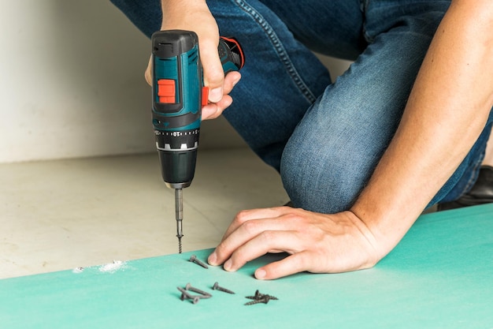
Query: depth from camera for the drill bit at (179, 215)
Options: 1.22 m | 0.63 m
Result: 1.22 m
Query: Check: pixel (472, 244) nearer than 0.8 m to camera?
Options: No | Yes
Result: No
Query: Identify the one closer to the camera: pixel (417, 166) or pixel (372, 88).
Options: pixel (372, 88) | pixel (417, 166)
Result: pixel (417, 166)
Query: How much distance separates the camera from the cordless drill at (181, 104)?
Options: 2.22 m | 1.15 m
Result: 1.15 m
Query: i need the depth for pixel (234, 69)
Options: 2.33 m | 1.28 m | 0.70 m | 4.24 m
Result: 1.28 m
